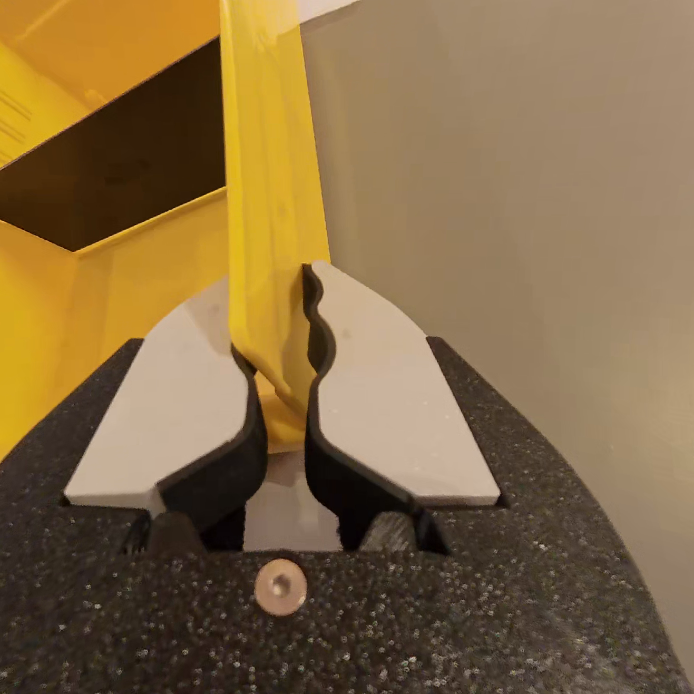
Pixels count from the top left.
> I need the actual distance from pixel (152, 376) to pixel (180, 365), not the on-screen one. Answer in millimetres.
Approximately 6 millimeters
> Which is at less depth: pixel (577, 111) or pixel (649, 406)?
Pixel (649, 406)
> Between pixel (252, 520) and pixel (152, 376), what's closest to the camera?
Pixel (152, 376)
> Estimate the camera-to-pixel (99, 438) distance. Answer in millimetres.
Approximately 68 millimeters
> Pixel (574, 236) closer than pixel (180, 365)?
No
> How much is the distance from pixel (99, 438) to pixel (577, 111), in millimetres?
Approximately 215 millimeters
